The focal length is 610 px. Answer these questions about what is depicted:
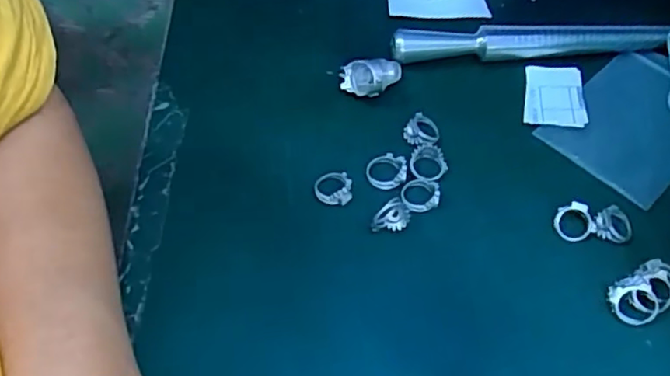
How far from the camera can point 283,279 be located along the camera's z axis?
0.325 m

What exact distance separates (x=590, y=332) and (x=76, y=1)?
159.2 centimetres

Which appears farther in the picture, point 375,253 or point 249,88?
point 249,88

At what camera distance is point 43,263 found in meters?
0.224

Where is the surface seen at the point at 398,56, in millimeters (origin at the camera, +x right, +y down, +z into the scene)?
(41, -86, 398)

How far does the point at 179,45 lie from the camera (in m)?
0.417

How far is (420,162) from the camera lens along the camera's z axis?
363 millimetres

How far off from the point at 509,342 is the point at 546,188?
101 mm

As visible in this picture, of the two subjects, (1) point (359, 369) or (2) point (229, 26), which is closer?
(1) point (359, 369)

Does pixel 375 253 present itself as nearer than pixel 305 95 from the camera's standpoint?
Yes

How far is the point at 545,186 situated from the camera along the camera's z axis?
0.358 meters

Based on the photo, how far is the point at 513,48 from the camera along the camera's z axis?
0.403 m

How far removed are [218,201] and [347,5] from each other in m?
0.183

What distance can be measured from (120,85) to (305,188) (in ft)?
3.819

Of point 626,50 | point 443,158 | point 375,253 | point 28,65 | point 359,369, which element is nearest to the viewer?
point 28,65

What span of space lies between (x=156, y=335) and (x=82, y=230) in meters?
0.083

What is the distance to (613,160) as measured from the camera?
366 millimetres

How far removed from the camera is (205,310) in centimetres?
31.2

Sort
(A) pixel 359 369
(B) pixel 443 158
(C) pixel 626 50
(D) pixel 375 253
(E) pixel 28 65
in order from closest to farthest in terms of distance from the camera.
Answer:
1. (E) pixel 28 65
2. (A) pixel 359 369
3. (D) pixel 375 253
4. (B) pixel 443 158
5. (C) pixel 626 50

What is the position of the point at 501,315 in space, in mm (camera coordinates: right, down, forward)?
(85, 65, 309)

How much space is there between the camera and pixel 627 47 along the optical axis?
41.1cm

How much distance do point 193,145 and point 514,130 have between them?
0.199 metres

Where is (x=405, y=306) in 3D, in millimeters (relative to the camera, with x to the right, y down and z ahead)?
(36, 61, 311)
